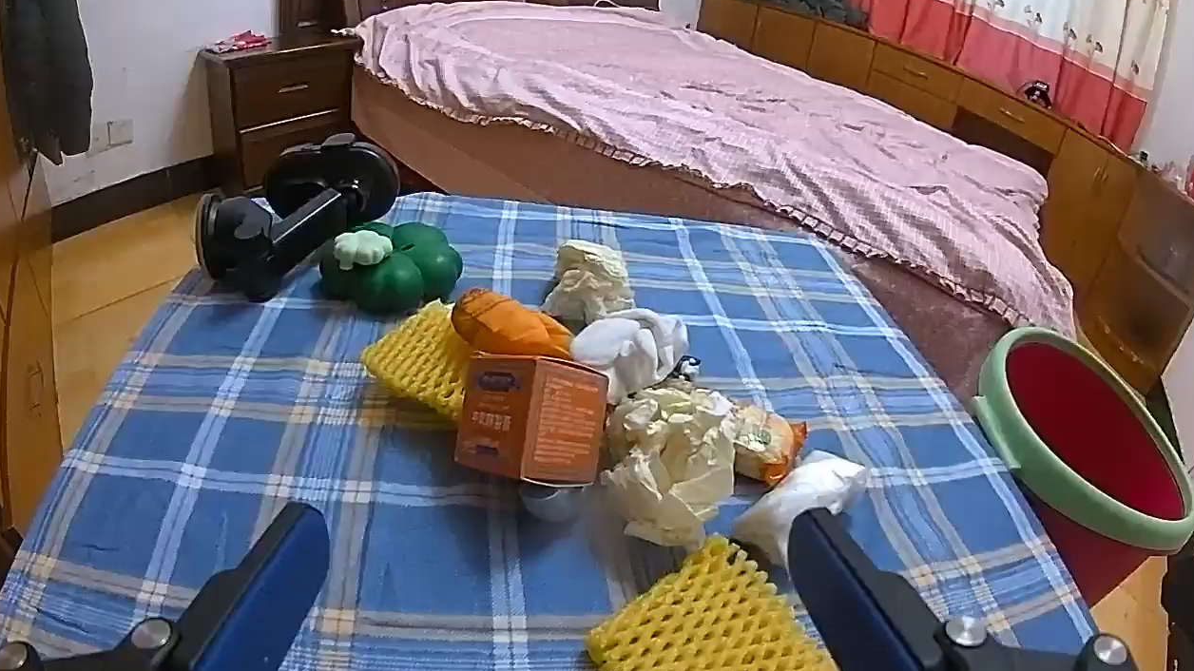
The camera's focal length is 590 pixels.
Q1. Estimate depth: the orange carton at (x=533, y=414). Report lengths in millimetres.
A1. 223 mm

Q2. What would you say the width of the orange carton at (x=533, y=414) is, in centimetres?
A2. 6.0 cm

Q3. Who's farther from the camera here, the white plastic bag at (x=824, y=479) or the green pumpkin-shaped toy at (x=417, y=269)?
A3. The green pumpkin-shaped toy

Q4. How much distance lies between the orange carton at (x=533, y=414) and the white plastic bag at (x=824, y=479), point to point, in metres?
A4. 0.143 m

